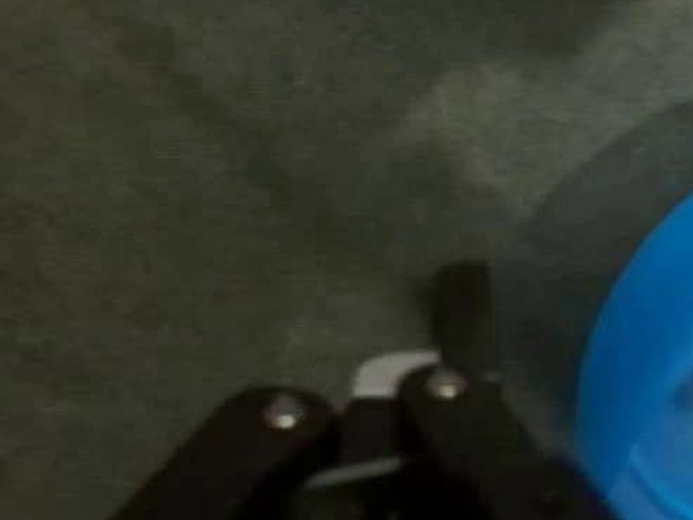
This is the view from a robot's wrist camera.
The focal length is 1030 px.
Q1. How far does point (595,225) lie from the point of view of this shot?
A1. About 0.166 meters

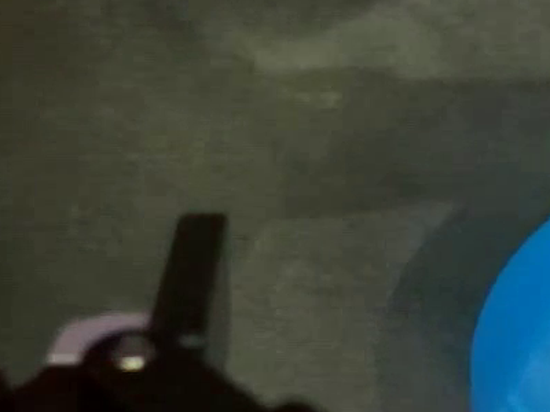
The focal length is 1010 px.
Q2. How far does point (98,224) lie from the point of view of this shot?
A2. About 0.232 meters

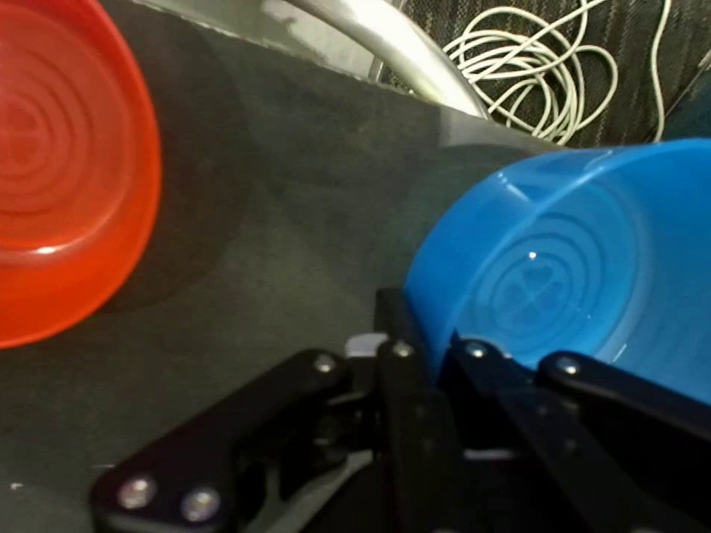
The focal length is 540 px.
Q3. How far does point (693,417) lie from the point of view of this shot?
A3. About 0.108 meters

